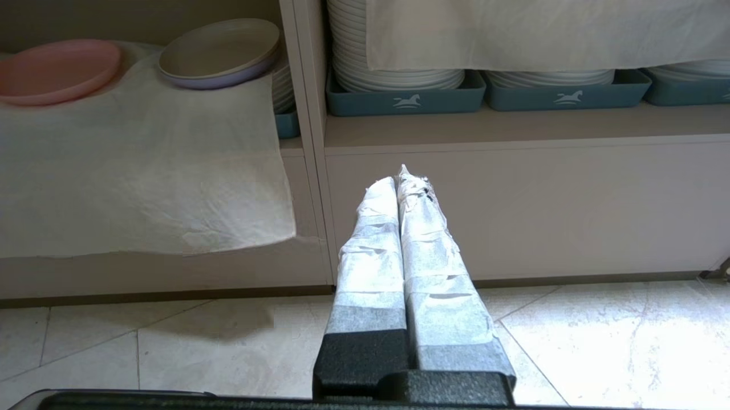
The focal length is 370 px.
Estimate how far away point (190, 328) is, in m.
0.78
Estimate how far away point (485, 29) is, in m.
0.51
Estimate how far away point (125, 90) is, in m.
0.56
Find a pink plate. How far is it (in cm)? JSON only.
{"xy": [59, 70], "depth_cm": 62.0}
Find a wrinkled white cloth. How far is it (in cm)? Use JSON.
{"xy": [143, 165], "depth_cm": 54.5}
